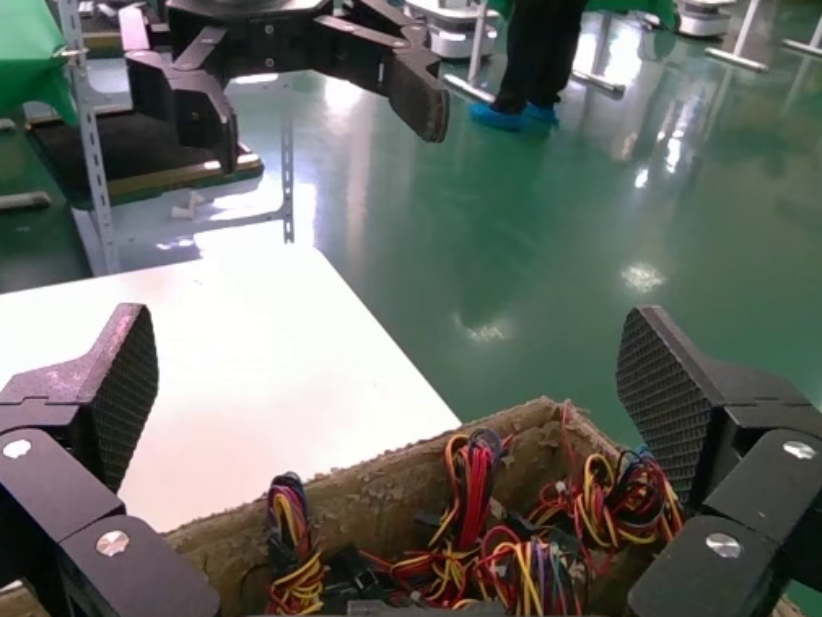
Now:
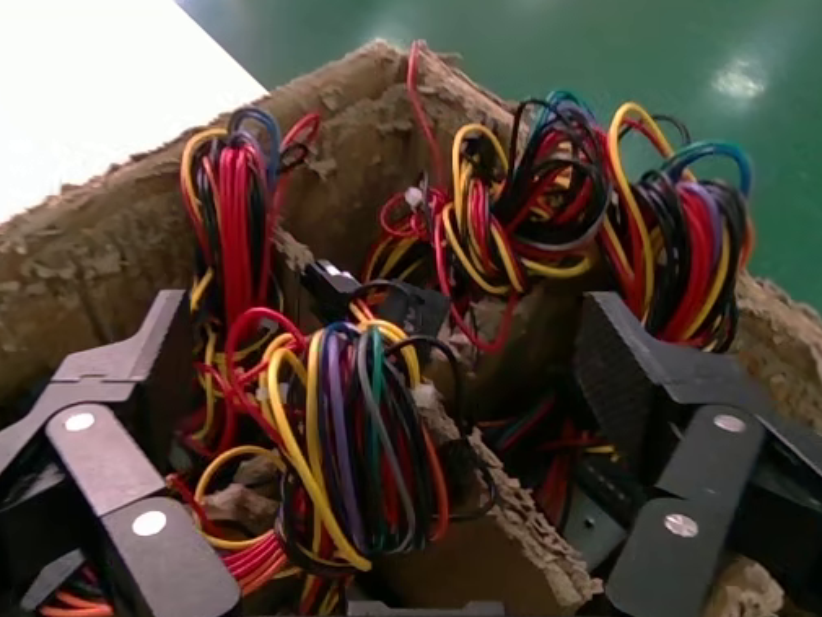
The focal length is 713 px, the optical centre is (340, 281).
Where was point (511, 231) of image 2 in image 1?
[613, 514]
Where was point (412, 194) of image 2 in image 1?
[559, 485]
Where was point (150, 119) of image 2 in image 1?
[344, 388]
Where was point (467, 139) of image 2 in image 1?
[593, 461]
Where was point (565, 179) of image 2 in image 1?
[643, 491]
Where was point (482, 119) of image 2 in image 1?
[600, 450]
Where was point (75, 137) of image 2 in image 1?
[291, 392]
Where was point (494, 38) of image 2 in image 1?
[597, 341]
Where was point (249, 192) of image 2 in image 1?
[486, 472]
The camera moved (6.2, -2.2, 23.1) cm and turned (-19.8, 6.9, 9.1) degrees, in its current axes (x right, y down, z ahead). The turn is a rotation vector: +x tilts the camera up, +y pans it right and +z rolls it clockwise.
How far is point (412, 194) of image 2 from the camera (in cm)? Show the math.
Same point in image 1: (559, 485)
Lens distortion: small
Corrected for the turn = (559, 485) rotated by (19.8, -6.9, -9.1) degrees = (471, 204)
Disparity in x = 471 - 412 = 59 px
Pixels from centre = 471 - 340 = 131 px
Depth = (focal length * move right - pixels from centre * move ahead) / disparity = (713 * 6.2 - 131 * 23.1) / 59 = (4420.6 - 3026.1) / 59 = 1394.5 / 59 = 23.6 cm
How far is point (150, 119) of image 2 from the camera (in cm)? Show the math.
Same point in image 1: (344, 388)
Lens distortion: small
Corrected for the turn = (344, 388) rotated by (19.8, -6.9, -9.1) degrees = (254, 145)
Disparity in x = 254 - 150 = 104 px
Pixels from centre = 254 - 340 = -86 px
Depth = (focal length * move right - pixels from centre * move ahead) / disparity = (713 * 6.2 - (-86) * 23.1) / 104 = (4420.6 - (-1986.6)) / 104 = 6407.2 / 104 = 61.6 cm
